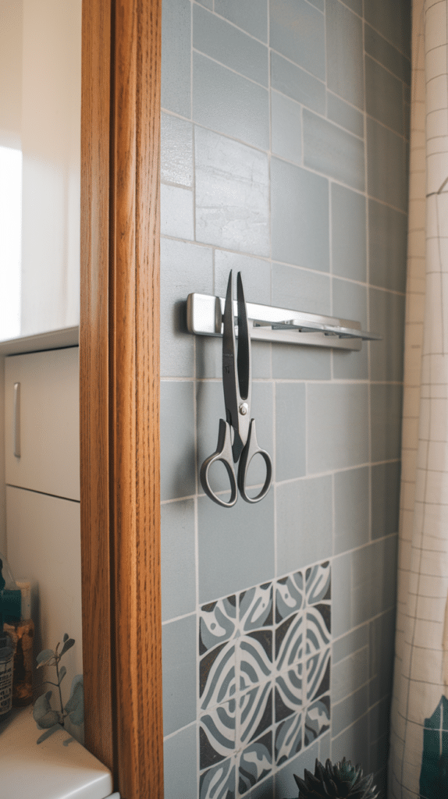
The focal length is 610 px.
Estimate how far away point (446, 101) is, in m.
0.75
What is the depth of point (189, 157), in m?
0.56
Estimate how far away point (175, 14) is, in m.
0.55
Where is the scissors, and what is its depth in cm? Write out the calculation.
Position in the image: (236, 407)
Edges: (234, 503), (239, 271)
Size in pixels = sqrt((239 - 234)^2 + (503 - 271)^2) = 232 px
True size ≈ 20.5 cm
Depth = focal length * true size / size in pixels = 610 * 20.5 / 232 = 53.9 cm
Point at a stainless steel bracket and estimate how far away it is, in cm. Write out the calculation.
Position in the image: (276, 324)
Edges: (186, 311), (380, 339)
Size in pixels = sqrt((380 - 186)^2 + (339 - 311)^2) = 196 px
True size ≈ 19.5 cm
Depth = focal length * true size / size in pixels = 610 * 19.5 / 196 = 60.7 cm
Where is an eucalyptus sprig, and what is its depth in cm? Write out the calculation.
Position in the image: (43, 701)
Edges: (55, 731), (65, 633)
Size in pixels = sqrt((65 - 55)^2 + (731 - 633)^2) = 99 px
True size ≈ 9.2 cm
Depth = focal length * true size / size in pixels = 610 * 9.2 / 99 = 56.7 cm
